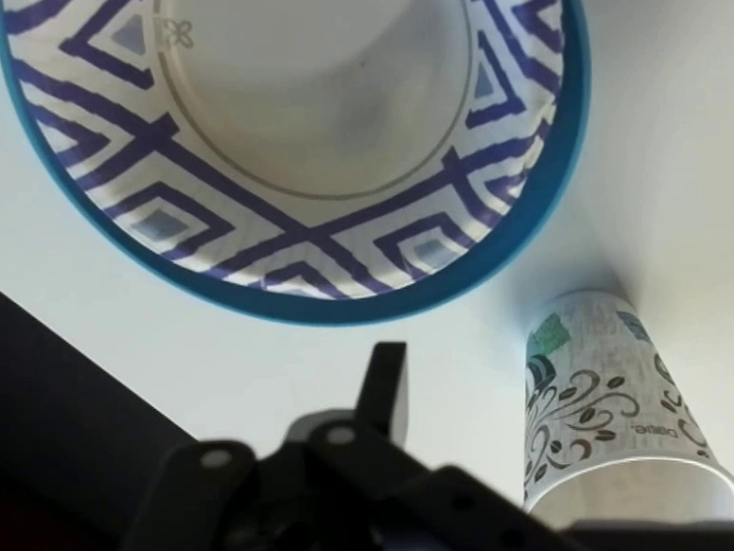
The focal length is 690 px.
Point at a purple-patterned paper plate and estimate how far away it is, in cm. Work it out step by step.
Position in the image: (296, 125)
Edge pixels: (29, 140), (582, 140)
Size in the image = 582 - 29 = 553 px
Physical size ~ 17.2 cm
Depth = focal length * physical size / size in the image = 690 * 17.2 / 553 = 21.5 cm
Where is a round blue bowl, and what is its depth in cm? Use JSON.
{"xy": [504, 246], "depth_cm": 24.8}
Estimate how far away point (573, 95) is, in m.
0.212
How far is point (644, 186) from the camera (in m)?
0.309
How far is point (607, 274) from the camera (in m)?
0.339
